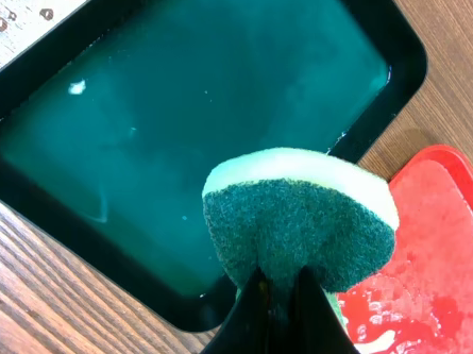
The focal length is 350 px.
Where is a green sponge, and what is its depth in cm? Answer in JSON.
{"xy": [301, 212], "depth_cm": 7.8}
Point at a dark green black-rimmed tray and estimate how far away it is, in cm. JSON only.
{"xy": [206, 66], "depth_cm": 24.5}
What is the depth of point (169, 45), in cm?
23.5
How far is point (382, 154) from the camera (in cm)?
31.0
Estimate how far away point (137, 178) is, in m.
0.232
